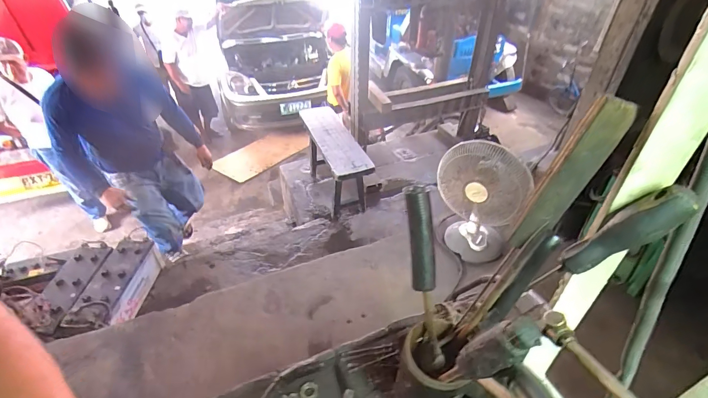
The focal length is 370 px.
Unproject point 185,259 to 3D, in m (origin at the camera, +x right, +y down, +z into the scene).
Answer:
(-0.981, 0.352, 2.149)

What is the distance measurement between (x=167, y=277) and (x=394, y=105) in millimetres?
1788

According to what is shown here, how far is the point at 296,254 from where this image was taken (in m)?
2.171

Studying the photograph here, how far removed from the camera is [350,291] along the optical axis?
1.704 meters

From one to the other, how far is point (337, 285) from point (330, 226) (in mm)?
654

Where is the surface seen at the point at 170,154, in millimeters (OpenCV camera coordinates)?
(-951, -232, 1914)

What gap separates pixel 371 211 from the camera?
95.02 inches

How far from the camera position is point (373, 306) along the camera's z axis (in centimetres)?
162.4

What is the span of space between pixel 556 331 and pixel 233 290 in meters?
1.497

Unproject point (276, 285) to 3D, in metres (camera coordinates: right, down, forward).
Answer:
(-0.361, 0.403, 1.713)

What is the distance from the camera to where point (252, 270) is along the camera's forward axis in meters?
2.091

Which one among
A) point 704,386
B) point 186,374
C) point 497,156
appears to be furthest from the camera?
point 497,156

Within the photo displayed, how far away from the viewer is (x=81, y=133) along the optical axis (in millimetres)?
1662

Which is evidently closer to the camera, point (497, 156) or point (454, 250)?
point (497, 156)

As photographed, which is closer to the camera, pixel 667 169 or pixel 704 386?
pixel 667 169

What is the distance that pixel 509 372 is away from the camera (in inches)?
12.59

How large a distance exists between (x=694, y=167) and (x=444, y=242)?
176.3 centimetres

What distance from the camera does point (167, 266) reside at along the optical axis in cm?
209.7

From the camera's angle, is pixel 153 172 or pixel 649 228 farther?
pixel 153 172

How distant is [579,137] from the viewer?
29.9 cm

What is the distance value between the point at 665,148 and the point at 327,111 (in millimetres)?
2250

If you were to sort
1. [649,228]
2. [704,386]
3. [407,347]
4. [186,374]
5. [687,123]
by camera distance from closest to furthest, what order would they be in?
[687,123] → [649,228] → [407,347] → [704,386] → [186,374]

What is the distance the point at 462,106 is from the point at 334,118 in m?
1.007
